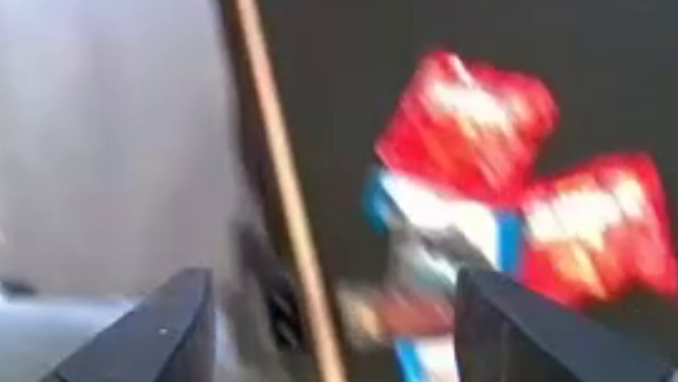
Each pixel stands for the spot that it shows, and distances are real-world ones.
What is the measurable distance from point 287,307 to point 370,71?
0.155m

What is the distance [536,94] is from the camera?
458 mm

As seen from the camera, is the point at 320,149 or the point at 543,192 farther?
the point at 320,149

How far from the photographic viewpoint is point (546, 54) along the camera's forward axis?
462mm

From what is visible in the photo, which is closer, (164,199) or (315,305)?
(315,305)

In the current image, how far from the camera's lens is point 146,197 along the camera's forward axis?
5.472 ft

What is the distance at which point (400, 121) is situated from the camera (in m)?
0.493

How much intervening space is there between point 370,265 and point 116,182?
132.4 cm

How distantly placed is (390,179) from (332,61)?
0.322ft

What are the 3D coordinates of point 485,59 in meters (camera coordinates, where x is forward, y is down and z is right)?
(0.478, -0.077, 0.084)

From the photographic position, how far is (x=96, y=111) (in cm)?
178.5

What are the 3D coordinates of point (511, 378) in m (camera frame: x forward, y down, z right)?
(0.089, 0.020, 0.018)

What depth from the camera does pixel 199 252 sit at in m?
1.579

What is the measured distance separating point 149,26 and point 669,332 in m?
1.523

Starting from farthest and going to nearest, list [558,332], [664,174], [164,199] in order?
[164,199], [664,174], [558,332]

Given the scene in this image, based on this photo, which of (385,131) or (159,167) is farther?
(159,167)

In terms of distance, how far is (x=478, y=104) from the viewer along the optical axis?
1.525 feet

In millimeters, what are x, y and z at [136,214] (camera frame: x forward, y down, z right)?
(1671, 49, -422)

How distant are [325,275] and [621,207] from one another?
6.94 inches

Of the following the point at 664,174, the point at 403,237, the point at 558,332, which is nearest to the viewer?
the point at 558,332

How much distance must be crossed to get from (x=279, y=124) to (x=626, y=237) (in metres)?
0.229

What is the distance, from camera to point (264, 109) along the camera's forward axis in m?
0.547

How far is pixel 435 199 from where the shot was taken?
461mm
